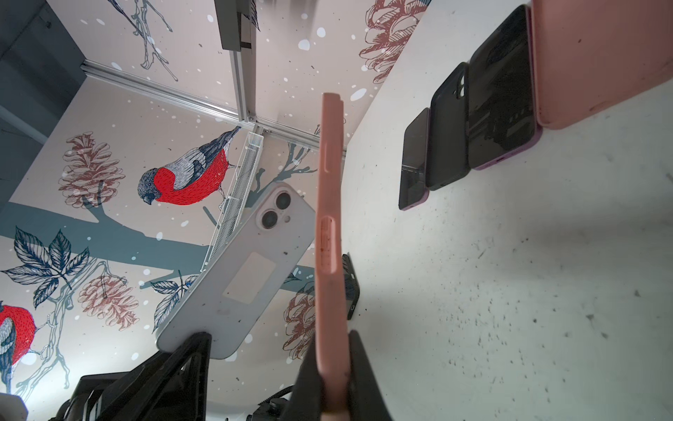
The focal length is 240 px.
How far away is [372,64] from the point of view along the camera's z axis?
64.6 cm

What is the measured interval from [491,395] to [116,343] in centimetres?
88.0

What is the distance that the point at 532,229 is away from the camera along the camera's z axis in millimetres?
184

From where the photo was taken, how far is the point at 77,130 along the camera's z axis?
76.2 cm

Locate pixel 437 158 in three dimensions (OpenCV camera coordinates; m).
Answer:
(0.137, -0.060, 0.318)

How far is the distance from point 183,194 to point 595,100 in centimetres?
94.0

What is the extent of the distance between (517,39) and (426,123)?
144mm

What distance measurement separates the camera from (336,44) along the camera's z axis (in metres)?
0.62

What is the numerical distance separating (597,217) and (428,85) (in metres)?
0.33

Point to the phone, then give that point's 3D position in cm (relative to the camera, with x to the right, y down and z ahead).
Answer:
(237,269), at (-7.8, 4.7, 18.9)

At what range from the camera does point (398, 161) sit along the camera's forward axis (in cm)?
44.9

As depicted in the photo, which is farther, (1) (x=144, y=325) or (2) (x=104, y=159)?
(2) (x=104, y=159)

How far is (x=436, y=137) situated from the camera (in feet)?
1.09

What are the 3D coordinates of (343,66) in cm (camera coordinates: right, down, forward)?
(2.3, -37.2, 66.9)

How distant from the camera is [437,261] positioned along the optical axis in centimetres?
27.9

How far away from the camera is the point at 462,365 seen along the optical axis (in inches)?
8.47

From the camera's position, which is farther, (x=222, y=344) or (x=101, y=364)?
(x=101, y=364)

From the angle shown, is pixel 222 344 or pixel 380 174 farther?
pixel 380 174
